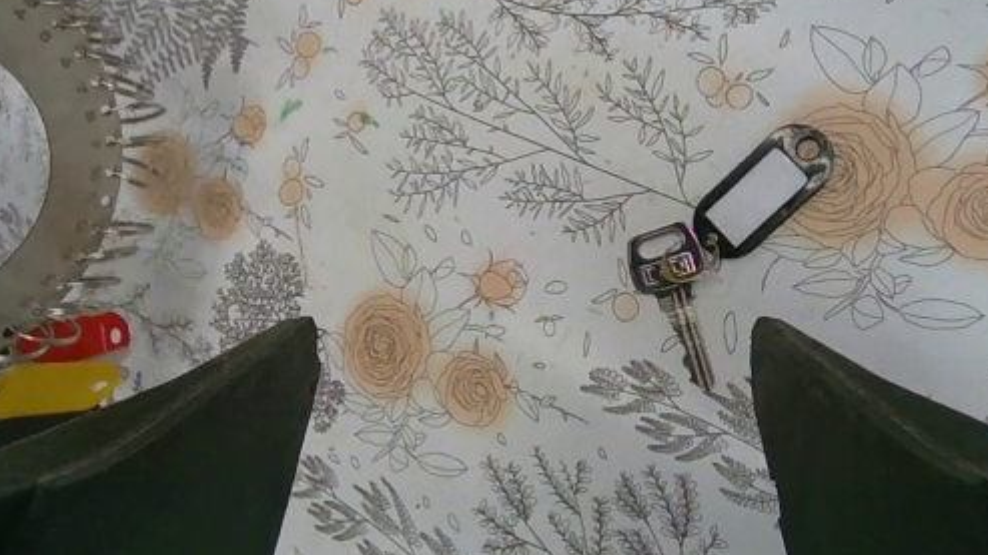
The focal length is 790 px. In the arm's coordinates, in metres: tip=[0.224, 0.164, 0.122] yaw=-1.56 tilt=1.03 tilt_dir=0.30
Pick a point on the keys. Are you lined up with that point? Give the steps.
Keys: at (676, 297)
Where the gripper would land if lowered vertically: (689, 325)
Offset right in the image ≈ -0.004 m
Offset up in the image ≈ 0.008 m
Image right, in the arm's axes = (cos(yaw), sin(yaw)) = (cos(-1.56), sin(-1.56)) = (0.011, -1.000)
Image up, in the arm's axes = (-sin(yaw), cos(yaw)) = (1.000, 0.011)
Move = offset right × image right + offset up × image up = -0.004 × (0.011, -1.000) + 0.008 × (1.000, 0.011) = (0.008, 0.004) m
New position = tip + move = (0.224, 0.164) + (0.008, 0.004) = (0.232, 0.168) m
Distance to move = √(0.008² + 0.004²) = 0.009 m
Lined up (within 0.02 m)? 0.009 < 0.02, so yes
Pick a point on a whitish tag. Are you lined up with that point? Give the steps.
Whitish tag: at (758, 197)
Where the gripper would land if lowered vertically: (689, 325)
Offset right in the image ≈ 0.023 m
Offset up in the image ≈ 0.039 m
Image right, in the arm's axes = (cos(yaw), sin(yaw)) = (cos(-1.56), sin(-1.56)) = (0.011, -1.000)
Image up, in the arm's axes = (-sin(yaw), cos(yaw)) = (1.000, 0.011)
Move = offset right × image right + offset up × image up = 0.023 × (0.011, -1.000) + 0.039 × (1.000, 0.011) = (0.039, -0.023) m
New position = tip + move = (0.224, 0.164) + (0.039, -0.023) = (0.263, 0.141) m
Distance to move = √(0.039² + (-0.023)²) = 0.045 m
Lined up (within 0.02 m)? 0.045 ≥ 0.02, so no
